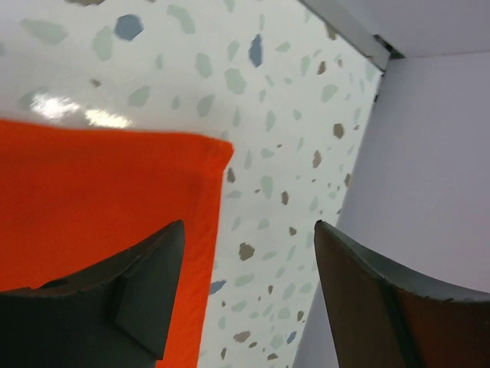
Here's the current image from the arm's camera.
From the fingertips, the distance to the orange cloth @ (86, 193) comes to 93 mm.
